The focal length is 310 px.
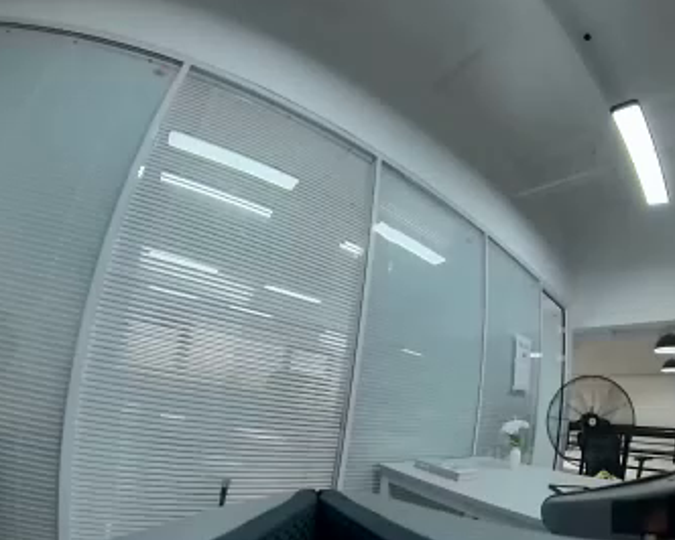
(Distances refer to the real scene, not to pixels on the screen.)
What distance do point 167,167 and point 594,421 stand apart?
9.432ft

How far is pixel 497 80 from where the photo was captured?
199.8cm

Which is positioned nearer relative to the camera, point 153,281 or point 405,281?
point 153,281

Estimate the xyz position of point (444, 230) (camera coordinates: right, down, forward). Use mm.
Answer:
(575, -226, 1658)

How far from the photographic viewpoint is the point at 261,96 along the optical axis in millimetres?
1204

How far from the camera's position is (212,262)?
3.126ft

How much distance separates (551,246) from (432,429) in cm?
224.6

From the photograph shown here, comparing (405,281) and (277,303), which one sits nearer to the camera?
(277,303)

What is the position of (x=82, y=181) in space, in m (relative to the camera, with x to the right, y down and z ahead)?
(-0.765, -0.310, 0.785)

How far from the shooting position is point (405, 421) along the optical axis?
3.991 ft

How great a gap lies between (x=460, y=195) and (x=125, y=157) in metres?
1.696

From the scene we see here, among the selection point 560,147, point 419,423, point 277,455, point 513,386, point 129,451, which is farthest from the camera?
point 560,147

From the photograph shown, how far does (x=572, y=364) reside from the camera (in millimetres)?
2498

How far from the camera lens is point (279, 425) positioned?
92.8cm

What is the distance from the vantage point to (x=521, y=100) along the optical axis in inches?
81.61

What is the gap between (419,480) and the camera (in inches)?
37.38

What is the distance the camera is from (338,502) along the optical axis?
0.254 ft

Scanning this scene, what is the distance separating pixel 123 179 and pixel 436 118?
1801 mm

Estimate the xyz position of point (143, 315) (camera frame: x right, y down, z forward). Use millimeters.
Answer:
(-567, 114, 796)

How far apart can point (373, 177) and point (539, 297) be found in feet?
5.790

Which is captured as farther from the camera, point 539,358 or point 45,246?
point 539,358

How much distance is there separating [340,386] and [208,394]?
0.489 m

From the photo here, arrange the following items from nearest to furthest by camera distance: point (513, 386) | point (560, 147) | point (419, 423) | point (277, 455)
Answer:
point (277, 455) → point (419, 423) → point (513, 386) → point (560, 147)
